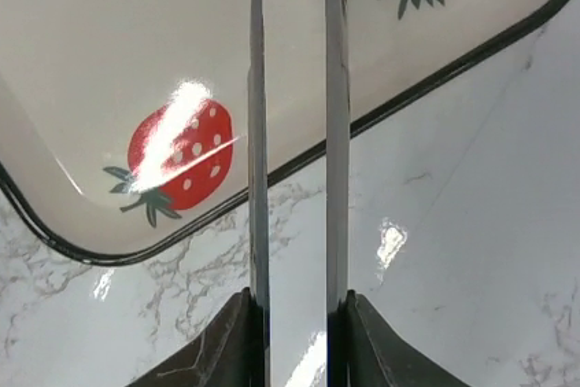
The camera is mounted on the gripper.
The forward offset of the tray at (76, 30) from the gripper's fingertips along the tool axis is 0.13 meters.
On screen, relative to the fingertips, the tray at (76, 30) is higher.
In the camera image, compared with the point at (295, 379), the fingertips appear higher.
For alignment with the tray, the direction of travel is left.
